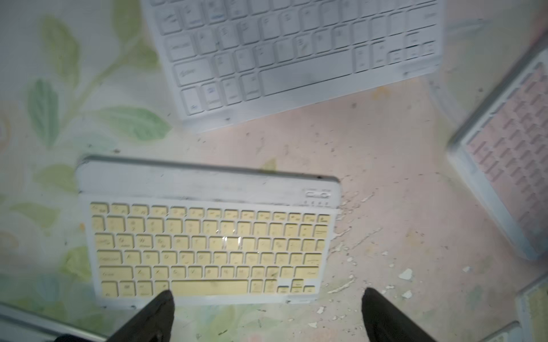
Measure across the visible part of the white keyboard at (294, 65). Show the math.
True span ≈ 24.8 cm
Edges: (163, 65), (437, 65)
Apparent span = 437 - 163 = 274 px
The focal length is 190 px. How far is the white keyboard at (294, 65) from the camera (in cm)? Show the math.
Distance from the camera = focal length * true span / apparent span = 190 * 24.8 / 274 = 17.2 cm
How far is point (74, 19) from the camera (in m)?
0.135
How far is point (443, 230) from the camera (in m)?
0.246
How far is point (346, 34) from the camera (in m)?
0.164
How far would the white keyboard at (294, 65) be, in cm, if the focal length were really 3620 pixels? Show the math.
Distance from the camera = focal length * true span / apparent span = 3620 * 24.8 / 274 = 327.6 cm
